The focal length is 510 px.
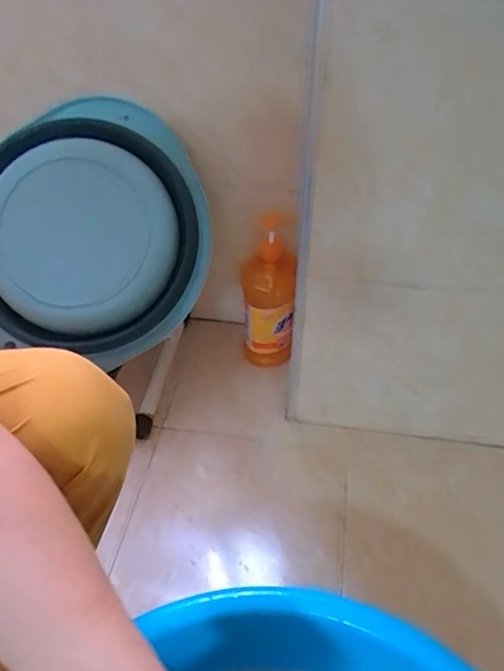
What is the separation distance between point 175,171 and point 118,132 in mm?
101

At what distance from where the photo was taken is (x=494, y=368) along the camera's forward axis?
69.7 centimetres

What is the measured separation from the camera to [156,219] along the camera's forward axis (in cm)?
69.7

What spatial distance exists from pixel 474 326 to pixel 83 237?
1.771 feet

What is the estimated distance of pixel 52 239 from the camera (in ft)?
2.299

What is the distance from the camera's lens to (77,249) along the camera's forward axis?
70.5 centimetres

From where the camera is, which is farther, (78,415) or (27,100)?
(27,100)

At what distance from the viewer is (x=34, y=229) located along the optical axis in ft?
2.304

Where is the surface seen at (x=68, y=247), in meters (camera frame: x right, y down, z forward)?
(-0.256, -0.123, 0.704)

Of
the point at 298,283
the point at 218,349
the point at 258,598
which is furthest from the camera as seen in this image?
the point at 218,349

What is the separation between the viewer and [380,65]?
459 millimetres

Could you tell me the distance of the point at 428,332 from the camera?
0.685 meters

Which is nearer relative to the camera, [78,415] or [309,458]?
[78,415]

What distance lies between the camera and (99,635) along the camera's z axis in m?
0.269

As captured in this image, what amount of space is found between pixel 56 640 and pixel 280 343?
2.116 feet

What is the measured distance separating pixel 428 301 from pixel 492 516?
0.311 meters

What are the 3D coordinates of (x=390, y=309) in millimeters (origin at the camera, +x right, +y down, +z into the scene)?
(182, -35, 667)

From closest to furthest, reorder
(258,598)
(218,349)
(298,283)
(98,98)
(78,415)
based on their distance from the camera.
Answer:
(78,415) → (258,598) → (298,283) → (98,98) → (218,349)

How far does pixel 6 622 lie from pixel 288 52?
0.665 metres

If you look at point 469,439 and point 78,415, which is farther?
point 469,439

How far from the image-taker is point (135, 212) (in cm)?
69.6

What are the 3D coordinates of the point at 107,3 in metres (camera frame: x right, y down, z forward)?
(-0.195, -0.447, 0.687)

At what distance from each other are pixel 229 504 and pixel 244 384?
24.3cm
